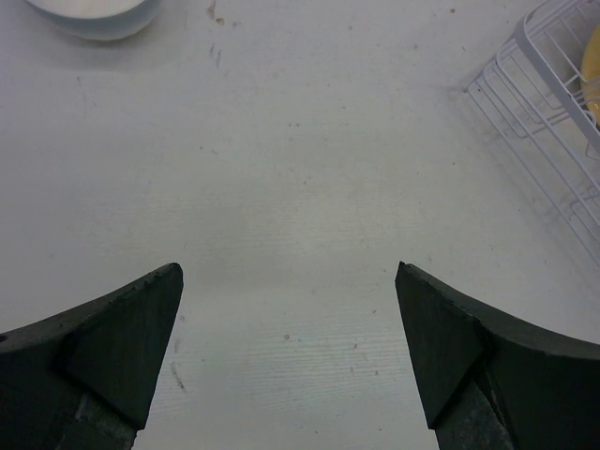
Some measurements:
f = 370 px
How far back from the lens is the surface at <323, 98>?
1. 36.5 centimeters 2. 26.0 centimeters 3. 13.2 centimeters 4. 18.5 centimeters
1
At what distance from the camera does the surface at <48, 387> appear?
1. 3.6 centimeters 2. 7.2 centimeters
2
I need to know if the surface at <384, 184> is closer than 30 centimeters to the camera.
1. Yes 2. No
2
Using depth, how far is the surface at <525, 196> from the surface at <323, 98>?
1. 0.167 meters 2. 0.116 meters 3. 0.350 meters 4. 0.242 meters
4
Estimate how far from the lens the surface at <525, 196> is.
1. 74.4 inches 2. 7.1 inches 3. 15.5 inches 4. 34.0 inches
3
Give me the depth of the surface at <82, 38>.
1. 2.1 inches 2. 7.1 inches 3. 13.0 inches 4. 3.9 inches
3
